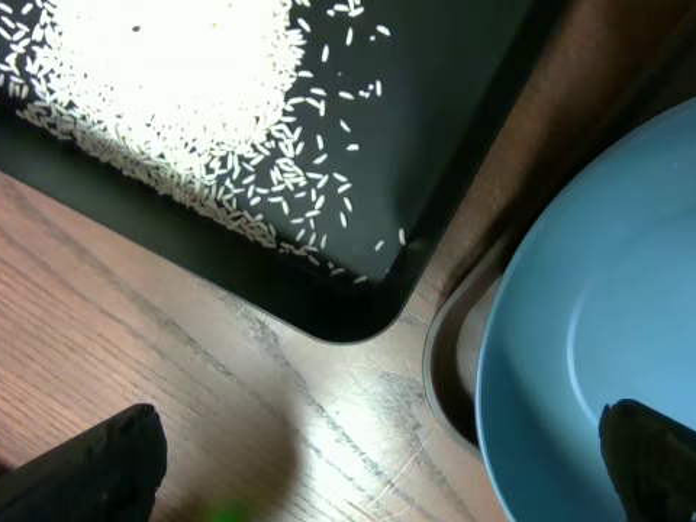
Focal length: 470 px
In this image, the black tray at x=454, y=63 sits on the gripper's right.
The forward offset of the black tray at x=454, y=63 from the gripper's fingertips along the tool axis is one hundred twenty-eight millimetres.
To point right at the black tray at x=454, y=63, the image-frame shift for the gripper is up.
